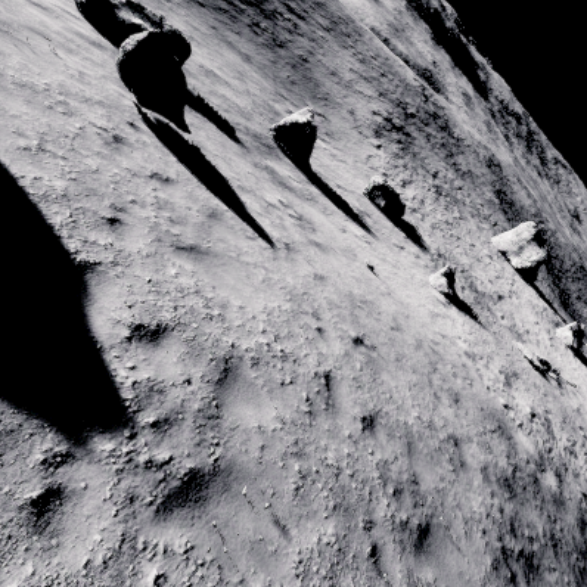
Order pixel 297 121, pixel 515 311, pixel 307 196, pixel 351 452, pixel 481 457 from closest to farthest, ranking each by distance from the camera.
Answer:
pixel 351 452, pixel 481 457, pixel 307 196, pixel 297 121, pixel 515 311

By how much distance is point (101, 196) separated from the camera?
731 cm

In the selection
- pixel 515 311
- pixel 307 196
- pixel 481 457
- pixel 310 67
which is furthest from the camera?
pixel 310 67

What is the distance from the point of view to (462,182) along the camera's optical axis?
199 feet

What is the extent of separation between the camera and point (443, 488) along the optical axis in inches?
333

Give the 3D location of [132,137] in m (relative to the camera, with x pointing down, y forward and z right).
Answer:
(-3.04, 9.64, -3.09)

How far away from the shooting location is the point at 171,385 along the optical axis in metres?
5.63

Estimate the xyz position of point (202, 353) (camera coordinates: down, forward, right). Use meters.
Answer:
(0.79, 6.35, -1.16)

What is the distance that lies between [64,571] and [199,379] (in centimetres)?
255

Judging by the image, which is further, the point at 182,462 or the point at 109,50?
the point at 109,50

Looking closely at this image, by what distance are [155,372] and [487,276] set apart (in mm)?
35893

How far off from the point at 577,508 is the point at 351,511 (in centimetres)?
1132

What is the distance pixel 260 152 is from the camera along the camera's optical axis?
59.6 ft

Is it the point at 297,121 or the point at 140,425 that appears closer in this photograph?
the point at 140,425

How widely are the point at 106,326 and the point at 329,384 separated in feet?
12.5

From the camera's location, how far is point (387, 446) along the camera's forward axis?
26.3 ft

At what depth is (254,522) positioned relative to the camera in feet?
16.9

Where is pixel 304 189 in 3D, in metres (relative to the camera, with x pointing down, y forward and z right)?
(-4.14, 18.90, 0.53)

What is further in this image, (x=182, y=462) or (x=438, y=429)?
(x=438, y=429)

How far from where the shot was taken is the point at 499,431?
42.8 feet

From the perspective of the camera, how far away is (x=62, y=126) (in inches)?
315

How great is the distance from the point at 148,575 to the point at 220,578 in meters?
0.73

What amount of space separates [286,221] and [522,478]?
927 centimetres
